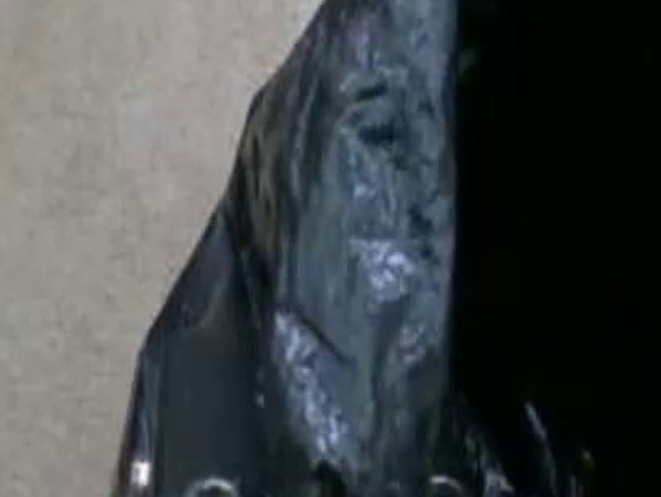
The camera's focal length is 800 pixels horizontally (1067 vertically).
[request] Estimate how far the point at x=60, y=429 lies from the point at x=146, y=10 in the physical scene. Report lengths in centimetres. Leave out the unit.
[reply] 26.1
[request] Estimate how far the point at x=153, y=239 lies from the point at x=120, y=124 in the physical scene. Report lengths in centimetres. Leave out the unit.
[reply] 7.6
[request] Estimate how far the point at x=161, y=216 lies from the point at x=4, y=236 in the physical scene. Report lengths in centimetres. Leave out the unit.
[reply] 10.0
